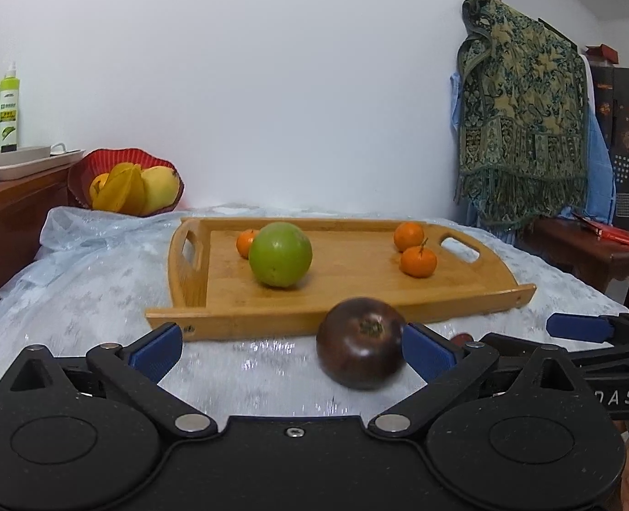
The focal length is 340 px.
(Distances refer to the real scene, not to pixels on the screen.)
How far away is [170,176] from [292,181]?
12.59 inches

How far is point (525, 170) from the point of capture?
2.614 ft

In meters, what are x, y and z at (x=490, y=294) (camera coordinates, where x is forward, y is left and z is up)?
(0.301, -0.172, -0.039)

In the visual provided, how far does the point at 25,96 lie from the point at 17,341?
68.4 centimetres

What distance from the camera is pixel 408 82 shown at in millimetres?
761

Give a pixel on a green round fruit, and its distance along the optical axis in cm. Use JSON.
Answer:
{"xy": [280, 254], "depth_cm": 29.4}

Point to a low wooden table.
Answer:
[588, 250]

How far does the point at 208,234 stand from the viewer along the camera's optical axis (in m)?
0.44

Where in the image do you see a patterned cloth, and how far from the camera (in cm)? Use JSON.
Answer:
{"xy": [519, 122], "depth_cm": 75.7}

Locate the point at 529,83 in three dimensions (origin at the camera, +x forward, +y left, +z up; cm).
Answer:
(75.7, -64.0, 49.0)

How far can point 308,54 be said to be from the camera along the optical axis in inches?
26.71

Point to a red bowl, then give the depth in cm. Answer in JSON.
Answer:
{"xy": [127, 182], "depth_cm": 45.3}

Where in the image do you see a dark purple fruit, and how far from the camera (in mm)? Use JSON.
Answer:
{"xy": [360, 342], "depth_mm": 210}

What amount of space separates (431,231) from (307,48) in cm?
50.4

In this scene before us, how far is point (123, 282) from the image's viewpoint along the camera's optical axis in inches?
12.07

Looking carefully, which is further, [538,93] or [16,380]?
[538,93]

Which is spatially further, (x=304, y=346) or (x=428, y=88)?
(x=428, y=88)

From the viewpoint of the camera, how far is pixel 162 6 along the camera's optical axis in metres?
0.54

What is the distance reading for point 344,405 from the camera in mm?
204

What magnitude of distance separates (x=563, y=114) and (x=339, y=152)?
29.84 inches

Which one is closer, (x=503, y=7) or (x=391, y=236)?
(x=391, y=236)

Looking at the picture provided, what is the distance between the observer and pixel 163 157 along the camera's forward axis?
2.212 feet

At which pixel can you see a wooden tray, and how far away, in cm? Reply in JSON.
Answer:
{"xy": [266, 323], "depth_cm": 24.6}
